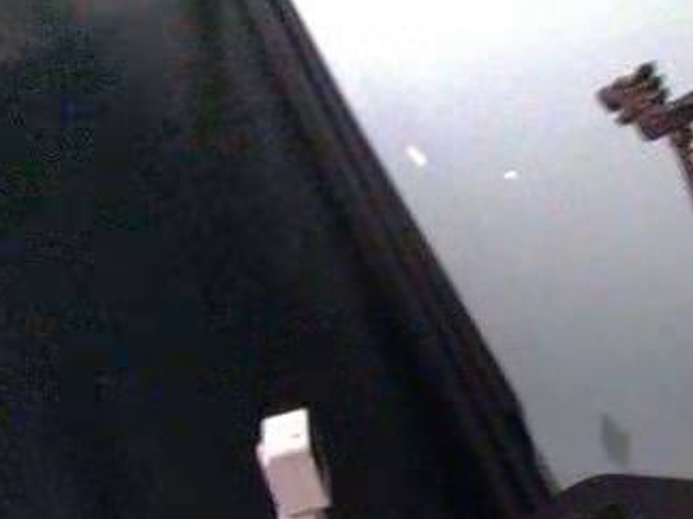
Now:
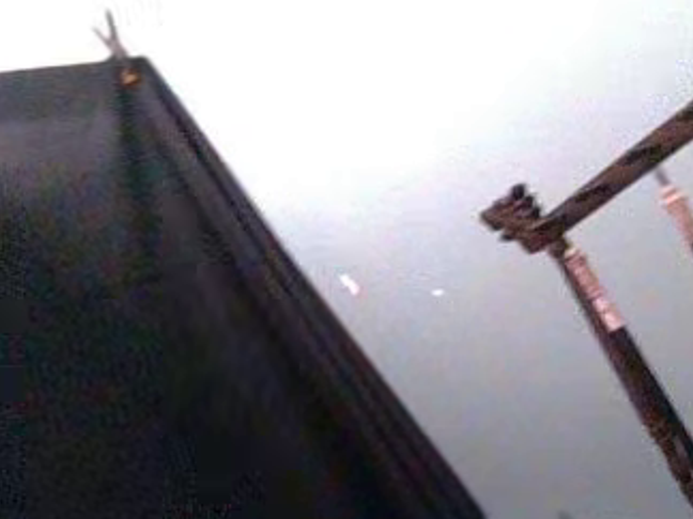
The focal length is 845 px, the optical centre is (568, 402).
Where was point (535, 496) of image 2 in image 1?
[580, 395]
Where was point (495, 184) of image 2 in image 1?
[592, 64]
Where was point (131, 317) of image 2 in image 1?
[190, 160]
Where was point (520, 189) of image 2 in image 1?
[648, 69]
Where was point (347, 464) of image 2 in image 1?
[392, 339]
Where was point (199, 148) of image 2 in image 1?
out of view
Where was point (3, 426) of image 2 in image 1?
[55, 256]
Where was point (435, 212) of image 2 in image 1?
[521, 87]
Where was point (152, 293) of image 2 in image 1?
[213, 138]
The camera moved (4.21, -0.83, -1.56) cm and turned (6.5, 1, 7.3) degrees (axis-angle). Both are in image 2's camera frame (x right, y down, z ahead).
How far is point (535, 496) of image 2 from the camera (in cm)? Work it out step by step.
In image 1: (580, 395)
Lens distortion: small
With the camera's turn undone = (580, 395) rotated by (-6.5, -1, -7.3) degrees = (570, 490)
Parallax in x = 570 - 535 = 35 px
Pixels from centre = 570 - 568 = 2 px
Depth = (focal length * move right - pixels from centre * move ahead) / parallax = (845 * 4.21 - 2 * (-1.56)) / 35 = (3557.45 - (-3.12)) / 35 = 3560.57 / 35 = 101.7 cm
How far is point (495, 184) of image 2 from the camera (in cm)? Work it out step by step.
In image 1: (592, 64)
Lens distortion: small
With the camera's turn undone = (592, 64) rotated by (-6.5, -1, -7.3) degrees = (541, 171)
Parallax in x = 541 - 495 = 46 px
Pixels from centre = 541 - 568 = -27 px
Depth = (focal length * move right - pixels from centre * move ahead) / parallax = (845 * 4.21 - (-27) * (-1.56)) / 46 = (3557.45 - 42.12) / 46 = 3515.33 / 46 = 76.4 cm
